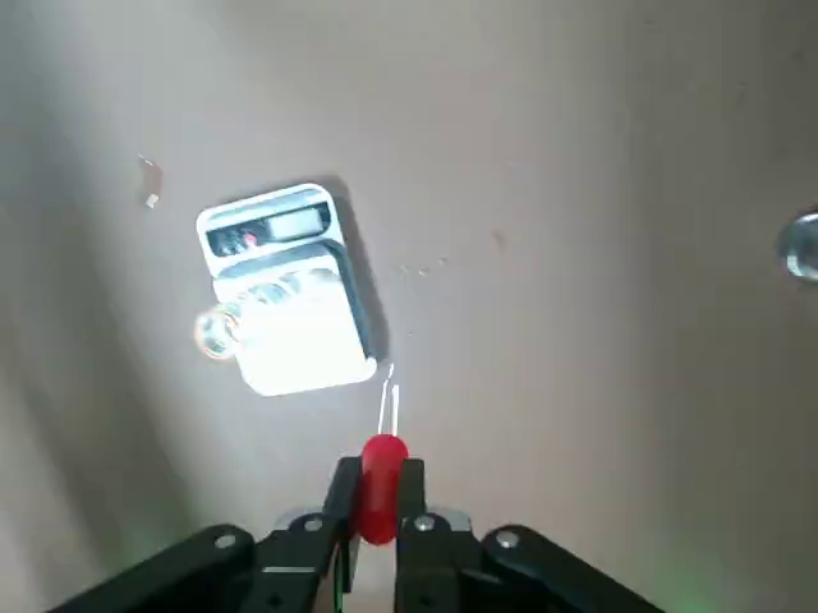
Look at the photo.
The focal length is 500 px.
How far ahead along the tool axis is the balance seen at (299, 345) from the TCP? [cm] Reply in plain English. Counting only the direction the gripper points, the balance seen at (299, 345) is ahead of the jaw tips by 35.2 cm.
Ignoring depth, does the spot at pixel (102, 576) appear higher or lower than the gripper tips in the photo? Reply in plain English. In the photo, the spot at pixel (102, 576) appears lower than the gripper tips.
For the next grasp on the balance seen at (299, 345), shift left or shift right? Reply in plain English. To bring the tool in line with the balance seen at (299, 345), nudge it left.
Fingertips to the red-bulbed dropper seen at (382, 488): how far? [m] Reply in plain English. Straight-line range from the fingertips to the red-bulbed dropper seen at (382, 488): 0.017 m.
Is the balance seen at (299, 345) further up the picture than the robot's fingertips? Yes.
